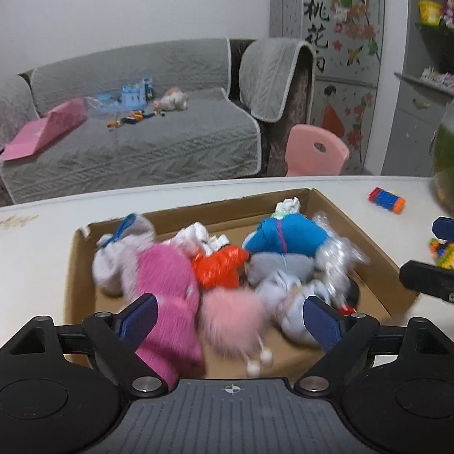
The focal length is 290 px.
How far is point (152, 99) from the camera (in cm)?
132.4
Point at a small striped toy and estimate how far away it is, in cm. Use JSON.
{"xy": [392, 202], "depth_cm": 45.0}
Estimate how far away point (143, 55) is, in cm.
124.1
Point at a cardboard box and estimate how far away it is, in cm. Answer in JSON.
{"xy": [385, 298], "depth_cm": 28.1}
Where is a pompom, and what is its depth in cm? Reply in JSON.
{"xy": [232, 317], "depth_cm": 23.5}
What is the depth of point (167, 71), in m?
1.30
